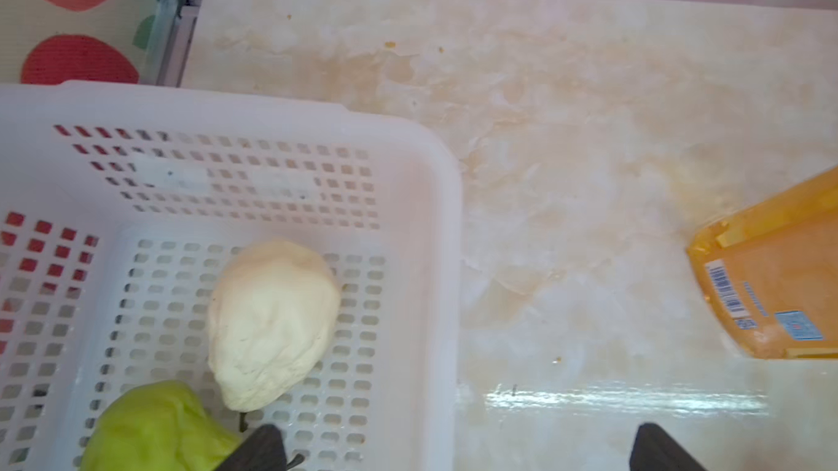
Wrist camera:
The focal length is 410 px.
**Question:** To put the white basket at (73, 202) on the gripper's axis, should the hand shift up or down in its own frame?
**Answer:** Down.

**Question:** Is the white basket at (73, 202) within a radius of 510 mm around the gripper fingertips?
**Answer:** Yes.

